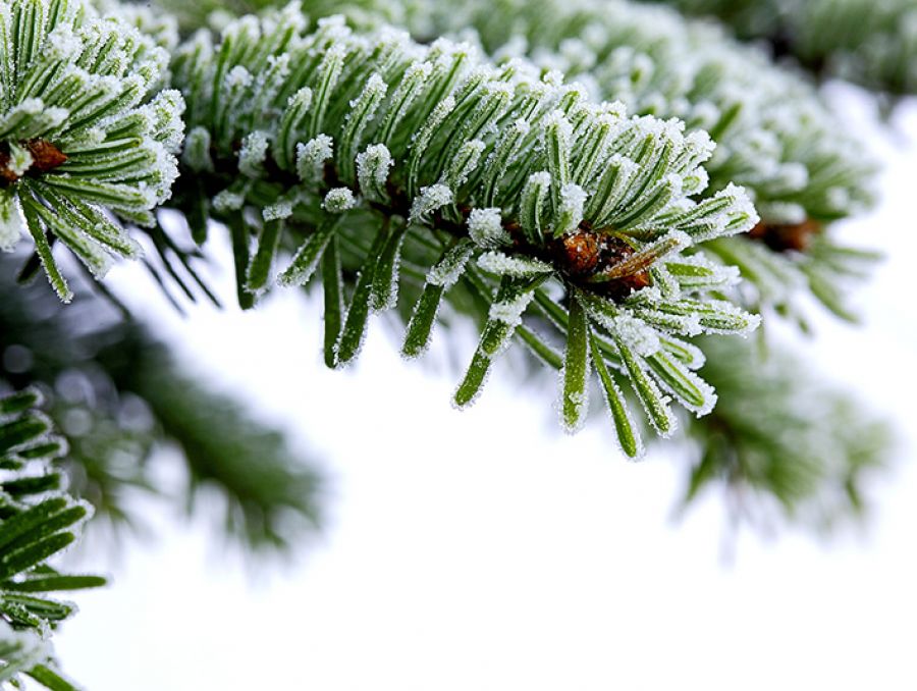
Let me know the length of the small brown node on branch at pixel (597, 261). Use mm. Approximately 14mm.
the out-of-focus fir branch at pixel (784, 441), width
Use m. Approximately 0.05m.
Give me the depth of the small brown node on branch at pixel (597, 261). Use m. Approximately 0.20m.
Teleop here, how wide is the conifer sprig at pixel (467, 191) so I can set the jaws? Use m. Approximately 0.04m.
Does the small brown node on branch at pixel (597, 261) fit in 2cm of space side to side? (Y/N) Y.
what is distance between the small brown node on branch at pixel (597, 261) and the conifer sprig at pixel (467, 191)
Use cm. Approximately 2cm.
